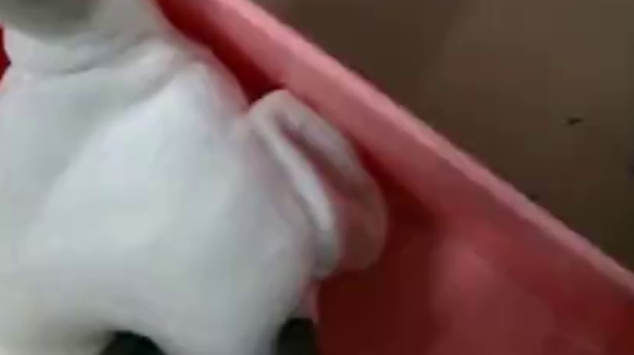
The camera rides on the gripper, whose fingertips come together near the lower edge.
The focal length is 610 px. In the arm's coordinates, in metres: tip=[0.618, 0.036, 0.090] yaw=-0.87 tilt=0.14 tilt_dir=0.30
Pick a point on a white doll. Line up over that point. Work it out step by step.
White doll: at (121, 196)
Spot straight below the gripper: (217, 344)
Offset right in the image ≈ -0.022 m
Offset up in the image ≈ 0.039 m
Image right, in the arm's axes = (cos(yaw), sin(yaw)) = (cos(-0.87), sin(-0.87)) = (0.645, -0.764)
Image up, in the arm's axes = (-sin(yaw), cos(yaw)) = (0.764, 0.645)
Move = offset right · image right + offset up · image up = -0.022 · (0.645, -0.764) + 0.039 · (0.764, 0.645) = (0.016, 0.042) m
Goal = tip + move = (0.618, 0.036) + (0.016, 0.042) = (0.634, 0.078) m
Length of the move = √(0.016² + 0.042²) = 0.045 m
Lined up to begin with (within 0.02 m)? 0.045 ≥ 0.02, so no
